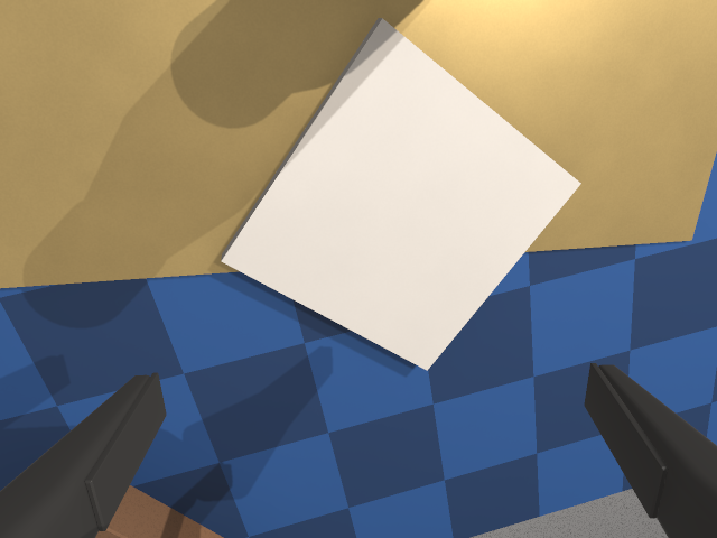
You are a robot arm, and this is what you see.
Centering the claw on the tile near 399,203 means moving it 0.4 inches to the right and 0.7 inches up.
Right now, the spot at pixel 374,107 is 4.0 inches from the gripper tips.
Relative to the jaws, the side-to-side position of the spot at pixel 343,363 is 0.5 inches to the left.
Ignoring sideways offset, the tile near 399,203 is ahead of the fingertips along the gripper's axis by 3.6 inches.
